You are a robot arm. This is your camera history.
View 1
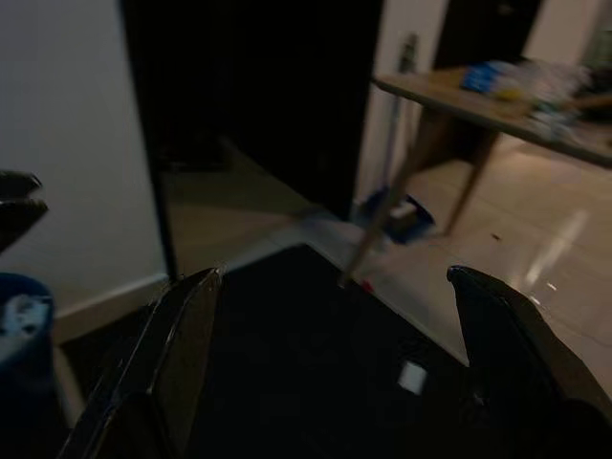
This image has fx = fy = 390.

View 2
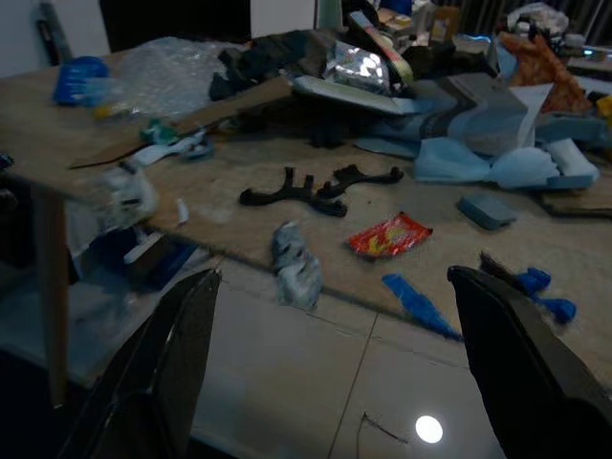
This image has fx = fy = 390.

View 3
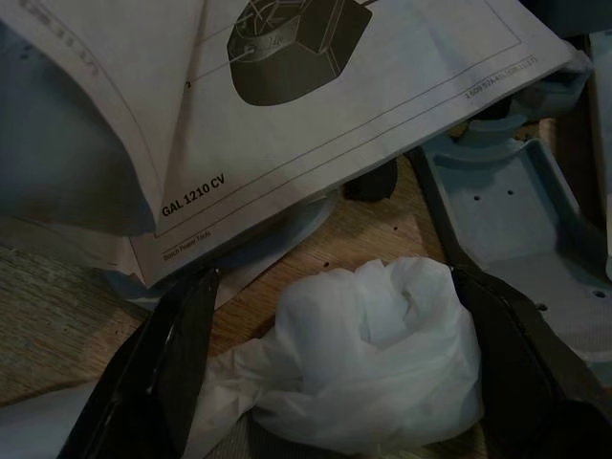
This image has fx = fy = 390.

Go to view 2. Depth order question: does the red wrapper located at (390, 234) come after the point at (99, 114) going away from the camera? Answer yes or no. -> no
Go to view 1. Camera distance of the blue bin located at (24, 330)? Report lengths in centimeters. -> It's about 80.5 centimetres away.
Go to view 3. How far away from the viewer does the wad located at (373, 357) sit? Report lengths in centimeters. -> Maybe 8.1 centimetres.
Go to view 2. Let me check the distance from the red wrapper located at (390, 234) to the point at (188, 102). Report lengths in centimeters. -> Estimated: 31.2 centimetres.
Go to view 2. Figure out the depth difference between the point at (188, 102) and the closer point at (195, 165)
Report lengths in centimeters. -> It's 8.2 centimetres deeper.
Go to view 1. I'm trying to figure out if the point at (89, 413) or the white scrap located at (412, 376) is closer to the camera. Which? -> Should be the point at (89, 413).
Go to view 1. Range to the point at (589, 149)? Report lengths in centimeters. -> Roughly 64.4 centimetres from the viewpoint.
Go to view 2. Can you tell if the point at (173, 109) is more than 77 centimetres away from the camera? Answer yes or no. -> no
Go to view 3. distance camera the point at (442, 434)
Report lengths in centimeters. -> Close to 8.0 centimetres.
